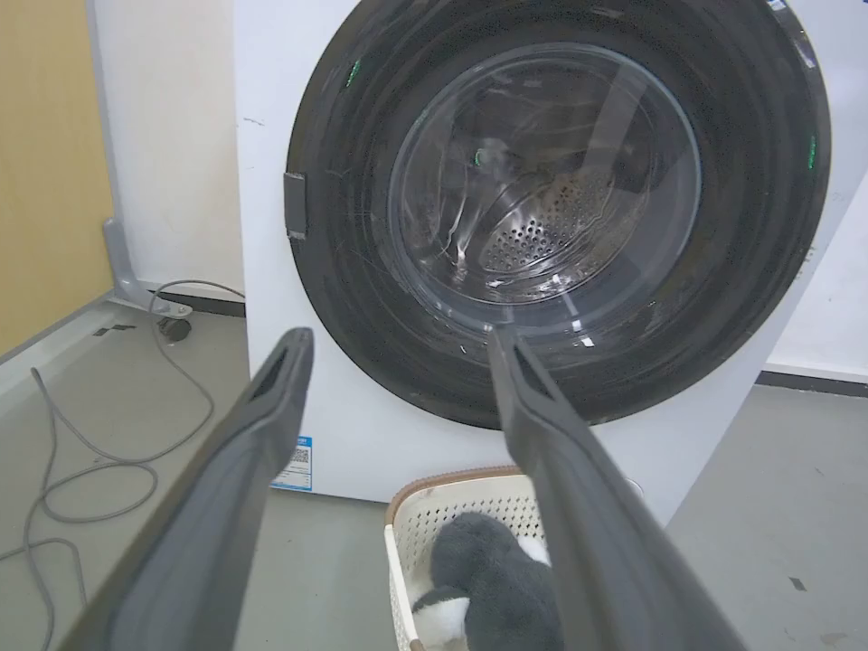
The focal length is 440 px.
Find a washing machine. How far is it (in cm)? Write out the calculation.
Pixel: (568, 168)
Edge pixels: (244, 261), (818, 261)
Span in the image = 818 - 244 = 574 px
Real span ~ 60.5 cm
Depth = focal length * real span / span in the image = 440 * 60.5 / 574 = 46.4 cm
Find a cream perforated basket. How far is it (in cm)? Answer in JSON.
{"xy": [491, 491], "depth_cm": 58.3}
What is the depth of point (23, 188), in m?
0.770
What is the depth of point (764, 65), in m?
0.335
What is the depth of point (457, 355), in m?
0.501
